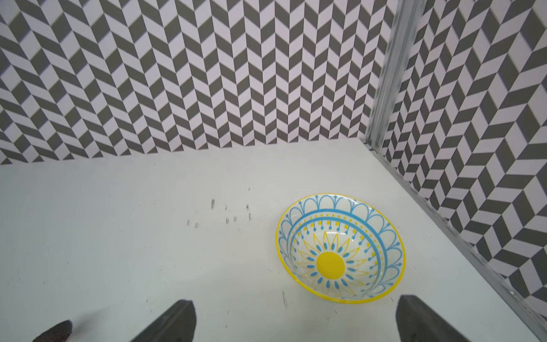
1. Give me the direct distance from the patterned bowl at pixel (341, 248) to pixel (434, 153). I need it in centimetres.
That's roughly 25.9 cm.
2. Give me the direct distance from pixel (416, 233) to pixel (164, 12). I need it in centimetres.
That's roughly 49.5 cm.
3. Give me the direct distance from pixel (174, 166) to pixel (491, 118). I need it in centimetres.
That's roughly 49.4 cm.
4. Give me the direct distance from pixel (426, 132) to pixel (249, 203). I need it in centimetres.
That's roughly 33.8 cm.
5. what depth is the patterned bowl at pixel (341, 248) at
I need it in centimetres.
Around 25.1 cm.
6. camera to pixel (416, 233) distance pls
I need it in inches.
About 11.5 in.
